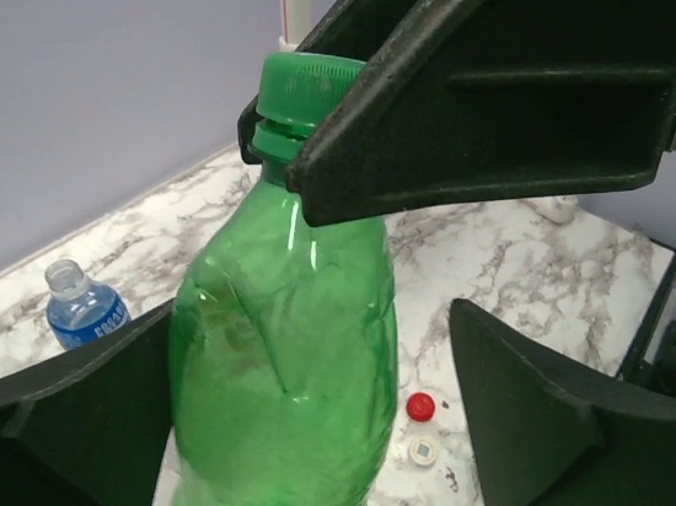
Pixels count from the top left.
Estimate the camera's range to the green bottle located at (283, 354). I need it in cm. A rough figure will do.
The camera is 12 centimetres from the green bottle located at (283, 354).
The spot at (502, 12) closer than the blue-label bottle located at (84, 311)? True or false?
true
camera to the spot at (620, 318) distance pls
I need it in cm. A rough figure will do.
Approximately 65 centimetres.
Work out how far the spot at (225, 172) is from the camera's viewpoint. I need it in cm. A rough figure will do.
About 84 centimetres from the camera.
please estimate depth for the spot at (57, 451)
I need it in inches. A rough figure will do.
Estimated at 3 inches.
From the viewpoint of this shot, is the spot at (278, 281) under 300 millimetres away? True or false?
true
